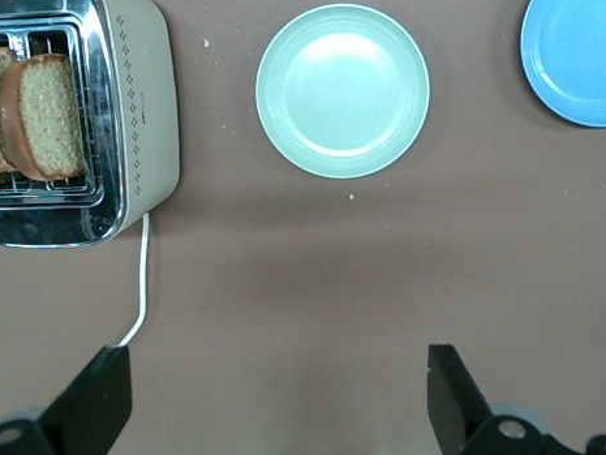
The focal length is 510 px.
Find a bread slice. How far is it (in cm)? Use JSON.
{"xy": [41, 125], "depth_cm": 41.2}
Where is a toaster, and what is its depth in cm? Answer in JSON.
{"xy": [24, 5], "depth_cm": 42.2}
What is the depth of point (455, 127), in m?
0.602
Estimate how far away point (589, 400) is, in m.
0.661
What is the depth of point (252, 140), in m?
0.617
